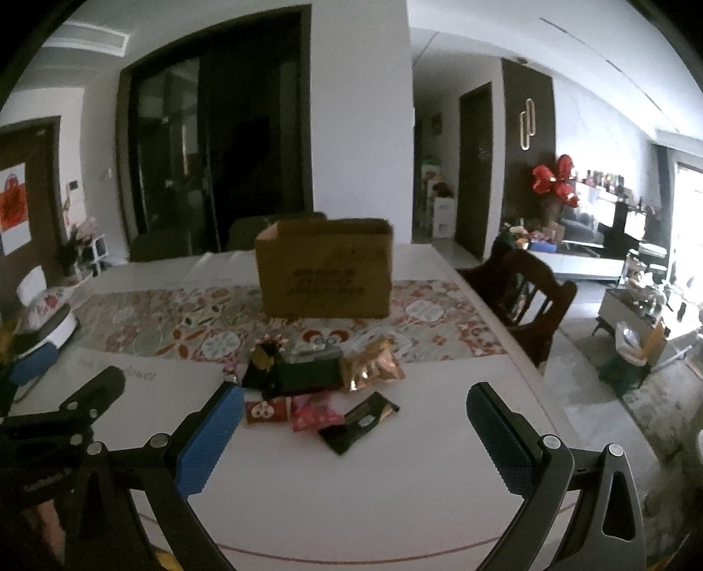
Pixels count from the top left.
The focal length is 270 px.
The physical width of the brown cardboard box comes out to 8.8 inches.
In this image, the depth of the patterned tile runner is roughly 18.5 inches.
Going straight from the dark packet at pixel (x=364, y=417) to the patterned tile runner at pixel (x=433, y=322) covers 9.7 inches.
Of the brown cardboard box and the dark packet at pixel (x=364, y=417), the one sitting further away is the brown cardboard box.
